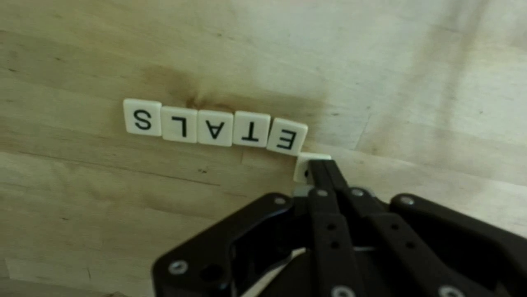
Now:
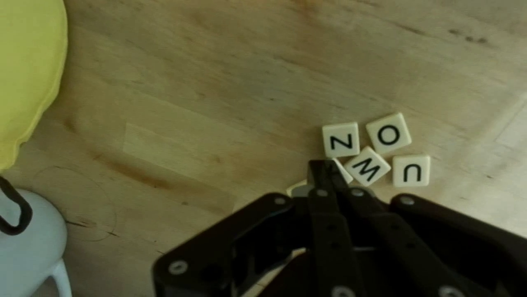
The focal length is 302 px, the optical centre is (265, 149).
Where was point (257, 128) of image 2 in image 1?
out of view
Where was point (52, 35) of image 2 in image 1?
out of view
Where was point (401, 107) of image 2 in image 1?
out of view
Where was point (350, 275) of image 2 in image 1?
on the gripper
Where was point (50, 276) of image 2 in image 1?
out of view
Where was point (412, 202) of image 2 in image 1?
on the gripper
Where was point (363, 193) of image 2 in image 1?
on the gripper
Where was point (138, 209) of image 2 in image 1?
out of view
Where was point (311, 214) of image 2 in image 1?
on the gripper
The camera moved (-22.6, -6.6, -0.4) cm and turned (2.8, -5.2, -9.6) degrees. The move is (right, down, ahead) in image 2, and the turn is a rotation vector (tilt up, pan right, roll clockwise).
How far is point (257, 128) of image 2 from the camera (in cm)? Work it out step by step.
Same point in image 1: out of view, so can't triangulate
Depth by eye: about 17.6 cm
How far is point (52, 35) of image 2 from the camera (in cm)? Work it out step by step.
Same point in image 1: out of view, so can't triangulate
Depth by eye: about 15.7 cm
